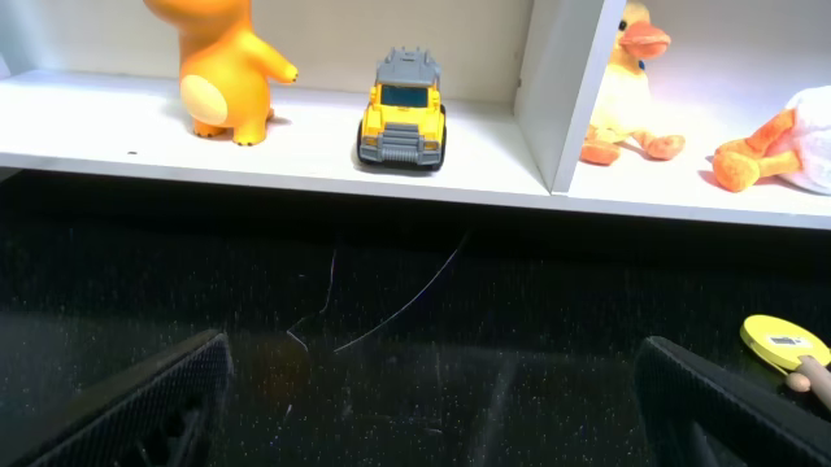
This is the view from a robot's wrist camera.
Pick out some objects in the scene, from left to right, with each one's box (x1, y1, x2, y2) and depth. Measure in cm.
1. white shelf: [0, 71, 549, 205], 34.9 cm
2. orange dinosaur figurine: [144, 0, 297, 145], 29.8 cm
3. yellow toy truck: [357, 48, 447, 171], 27.9 cm
4. white shelf: [569, 92, 831, 228], 31.7 cm
5. yellow duck plush toy: [580, 1, 686, 165], 33.2 cm
6. white orange plush toy: [713, 86, 831, 195], 29.9 cm
7. yellow round toy: [740, 315, 831, 410], 29.5 cm

